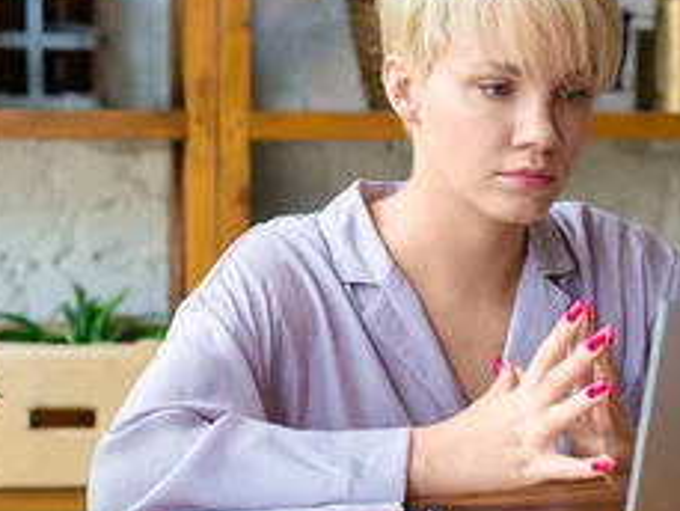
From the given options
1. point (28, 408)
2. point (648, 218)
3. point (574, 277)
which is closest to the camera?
point (574, 277)

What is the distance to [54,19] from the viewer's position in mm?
3576

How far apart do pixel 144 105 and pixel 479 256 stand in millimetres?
1629

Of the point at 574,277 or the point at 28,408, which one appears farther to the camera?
the point at 28,408

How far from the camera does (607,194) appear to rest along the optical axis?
154 inches

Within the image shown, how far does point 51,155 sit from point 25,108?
263 mm

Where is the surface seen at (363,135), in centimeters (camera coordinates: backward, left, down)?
(-346, -4, -18)

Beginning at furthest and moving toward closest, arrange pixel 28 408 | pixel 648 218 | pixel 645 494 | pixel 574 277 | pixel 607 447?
pixel 648 218 → pixel 28 408 → pixel 574 277 → pixel 607 447 → pixel 645 494

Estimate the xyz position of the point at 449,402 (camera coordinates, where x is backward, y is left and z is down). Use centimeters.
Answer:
(-213, -10, 14)

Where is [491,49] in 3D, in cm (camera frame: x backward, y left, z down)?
(-206, -14, -19)

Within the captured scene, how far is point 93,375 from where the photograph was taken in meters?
3.33

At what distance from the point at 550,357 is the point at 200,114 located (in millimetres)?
1654

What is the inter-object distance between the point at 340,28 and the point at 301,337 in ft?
5.83

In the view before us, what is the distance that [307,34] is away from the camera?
12.5 feet

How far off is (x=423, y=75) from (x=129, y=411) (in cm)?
47

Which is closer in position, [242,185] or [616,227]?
[616,227]

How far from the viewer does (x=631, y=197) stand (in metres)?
3.92

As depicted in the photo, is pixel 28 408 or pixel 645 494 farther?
pixel 28 408

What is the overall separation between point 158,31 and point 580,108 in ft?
5.77

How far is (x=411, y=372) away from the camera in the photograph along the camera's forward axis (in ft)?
7.01

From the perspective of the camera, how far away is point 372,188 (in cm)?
228

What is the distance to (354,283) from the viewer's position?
2156mm

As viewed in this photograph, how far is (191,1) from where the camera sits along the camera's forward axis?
337 centimetres
